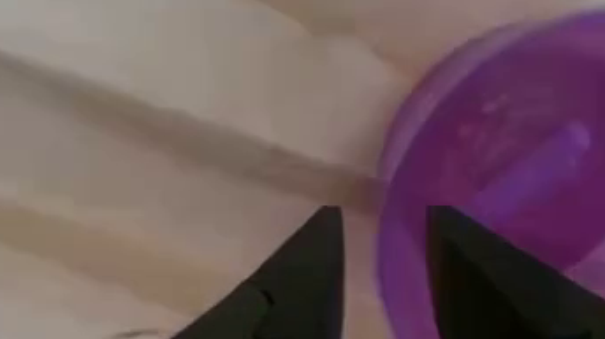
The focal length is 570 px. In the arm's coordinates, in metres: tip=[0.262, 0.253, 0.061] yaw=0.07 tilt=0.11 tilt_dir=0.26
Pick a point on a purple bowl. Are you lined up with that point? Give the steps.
Purple bowl: pixel (602, 127)
Spot straight below the gripper: (339, 108)
Gap right in the picture: about 0.088 m
Gap up in the picture: about -0.008 m
Picture right, in the arm's axes = (cos(yaw), sin(yaw)) = (cos(0.07), sin(0.07)) = (0.998, 0.070)
Picture up, in the arm's axes = (-sin(yaw), cos(yaw)) = (-0.070, 0.998)
Move = gap right * picture right + gap up * picture up = 0.088 * (0.998, 0.070) + (-0.008) * (-0.070, 0.998) = (0.088, -0.002) m
Goal = tip + move = (0.262, 0.253) + (0.088, -0.002) = (0.350, 0.251) m
Length of the move = sqrt(0.088^2 + (-0.002)^2) = 0.088 m
Lined up (within 0.02 m)? 0.088 >= 0.02, so no
